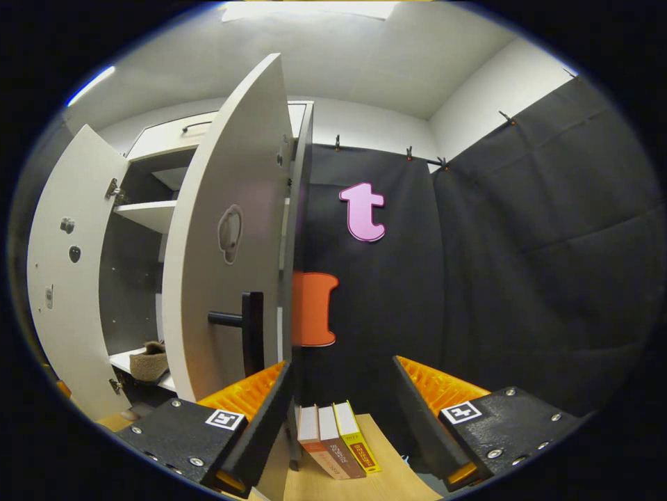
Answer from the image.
<question>How far into the scene is pixel column 195, row 328, counting from the camera? Give it in m. Round it. Reply in plain English.</question>
<answer>It's about 0.10m away.</answer>
<question>For this image, determine the depth of pixel column 342, row 97. Give it in m. Round it. Reply in plain English.</question>
<answer>About 1.49m.</answer>
<question>i need the depth for pixel column 240, row 321
Give it in m. Round it. Reply in plain English.</question>
<answer>Close to 0.12m.</answer>
